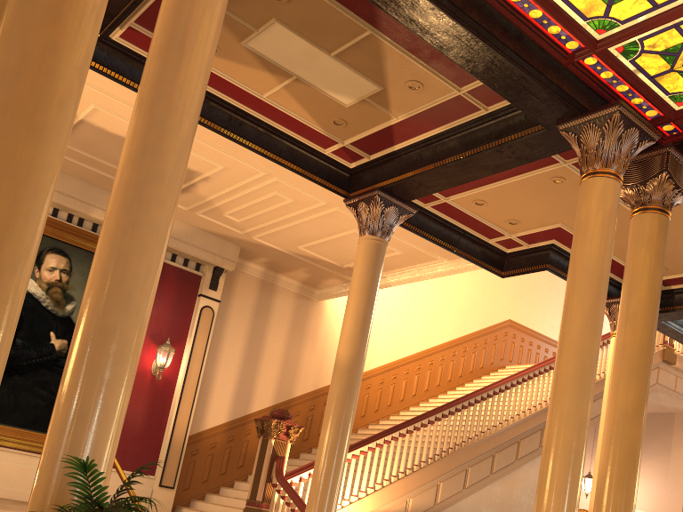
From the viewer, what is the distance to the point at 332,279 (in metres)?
14.3

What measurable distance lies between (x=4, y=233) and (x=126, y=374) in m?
1.26

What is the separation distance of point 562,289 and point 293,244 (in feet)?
31.4

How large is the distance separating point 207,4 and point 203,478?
32.8 feet

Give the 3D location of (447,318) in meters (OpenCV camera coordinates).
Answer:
(2.39, 1.40, 17.20)

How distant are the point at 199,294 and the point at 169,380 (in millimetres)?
1539

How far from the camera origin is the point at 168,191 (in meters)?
4.24

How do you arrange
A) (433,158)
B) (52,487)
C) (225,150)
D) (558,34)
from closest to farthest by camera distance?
(52,487)
(558,34)
(433,158)
(225,150)

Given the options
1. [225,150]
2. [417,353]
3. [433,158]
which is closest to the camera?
[433,158]

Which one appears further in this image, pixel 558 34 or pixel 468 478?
pixel 468 478

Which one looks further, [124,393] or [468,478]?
[468,478]

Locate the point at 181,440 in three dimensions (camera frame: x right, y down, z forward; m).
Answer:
(-2.60, 3.03, 12.52)

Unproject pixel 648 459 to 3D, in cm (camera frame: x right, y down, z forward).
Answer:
(703, 456, 1689)

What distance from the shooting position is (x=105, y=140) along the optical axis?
10.5 metres

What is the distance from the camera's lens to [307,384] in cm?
1463

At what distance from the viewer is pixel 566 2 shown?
629 centimetres

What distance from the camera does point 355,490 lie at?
403 inches

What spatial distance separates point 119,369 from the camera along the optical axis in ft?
12.8

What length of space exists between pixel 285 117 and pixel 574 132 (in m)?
3.21

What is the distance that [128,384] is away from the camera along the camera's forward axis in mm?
3952

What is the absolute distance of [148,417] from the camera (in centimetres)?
1235

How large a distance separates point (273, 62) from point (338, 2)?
1.20 meters

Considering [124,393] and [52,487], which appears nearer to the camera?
[52,487]
